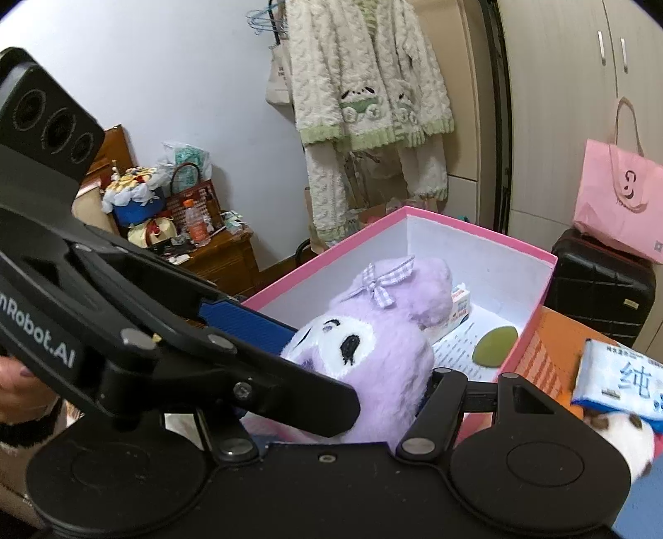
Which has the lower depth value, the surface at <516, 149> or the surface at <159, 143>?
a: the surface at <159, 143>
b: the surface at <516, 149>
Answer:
b
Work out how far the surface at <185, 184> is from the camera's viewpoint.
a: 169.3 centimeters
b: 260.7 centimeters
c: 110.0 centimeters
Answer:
c
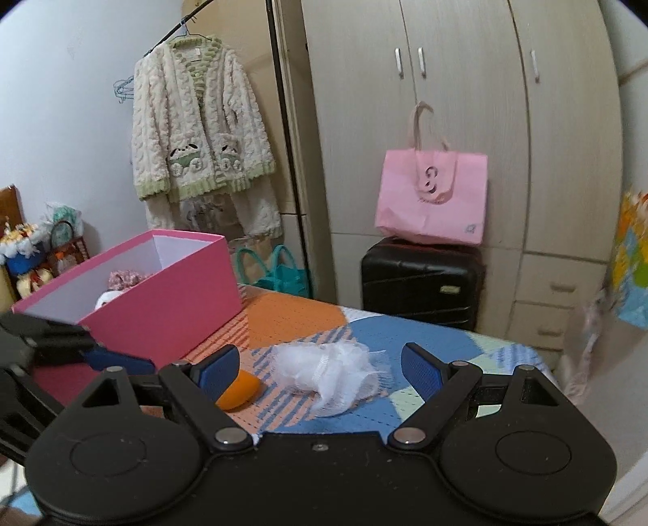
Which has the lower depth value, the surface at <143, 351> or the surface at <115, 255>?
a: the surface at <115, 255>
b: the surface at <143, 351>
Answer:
b
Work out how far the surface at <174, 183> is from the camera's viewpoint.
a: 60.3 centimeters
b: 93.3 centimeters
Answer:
b
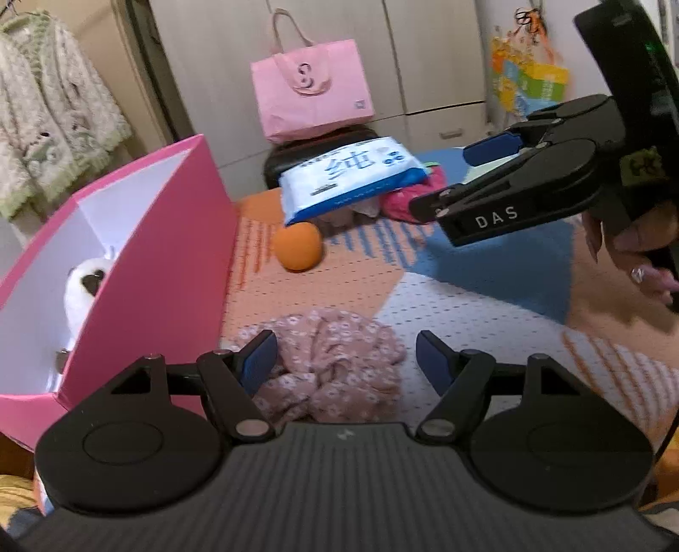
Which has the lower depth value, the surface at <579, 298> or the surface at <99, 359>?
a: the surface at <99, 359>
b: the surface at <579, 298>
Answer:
a
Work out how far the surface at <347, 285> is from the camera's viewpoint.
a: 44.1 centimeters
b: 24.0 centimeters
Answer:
b
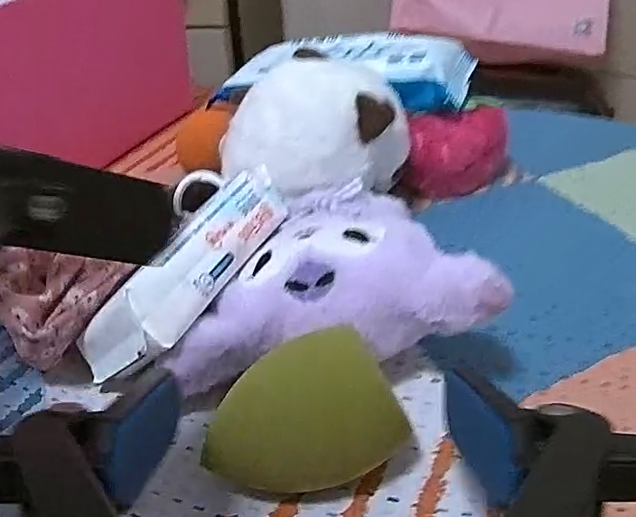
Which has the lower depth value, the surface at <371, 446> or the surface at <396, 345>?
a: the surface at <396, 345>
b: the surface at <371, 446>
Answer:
b
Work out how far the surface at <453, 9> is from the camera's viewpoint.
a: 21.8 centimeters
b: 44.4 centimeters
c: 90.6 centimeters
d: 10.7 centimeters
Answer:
c
